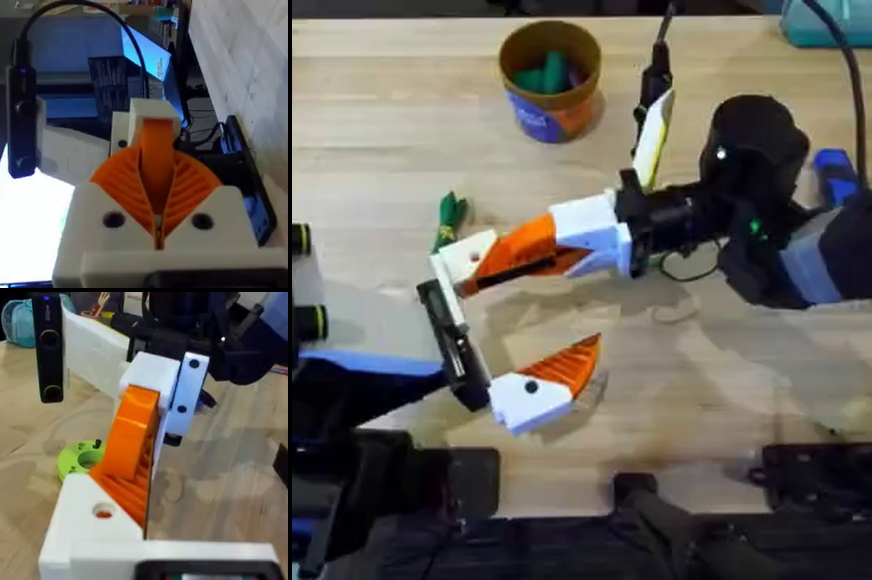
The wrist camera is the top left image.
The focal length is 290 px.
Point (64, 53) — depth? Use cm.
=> 362.6 centimetres, roughly.
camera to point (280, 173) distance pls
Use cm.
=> Somewhere near 34.6 centimetres.
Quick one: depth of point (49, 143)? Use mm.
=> That's 336 millimetres.
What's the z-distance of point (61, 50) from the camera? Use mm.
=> 3584 millimetres.
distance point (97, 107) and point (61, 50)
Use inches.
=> That's roughly 64.3 inches.
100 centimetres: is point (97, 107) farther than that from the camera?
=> Yes.
